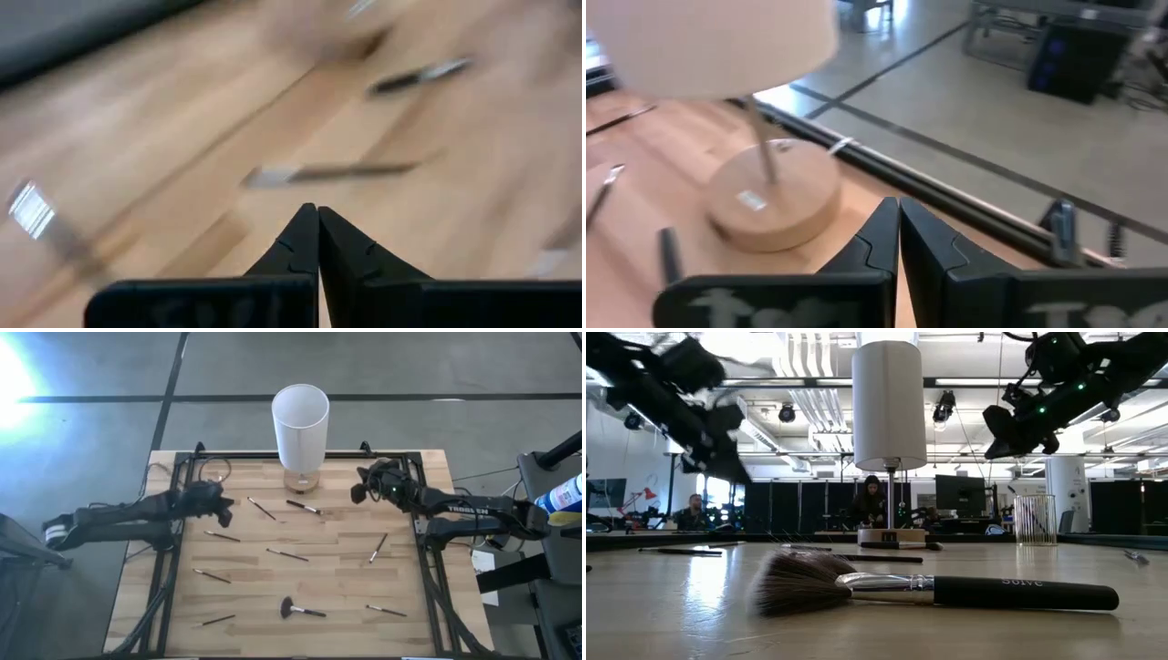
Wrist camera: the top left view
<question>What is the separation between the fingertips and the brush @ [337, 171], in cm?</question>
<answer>11.7 centimetres</answer>
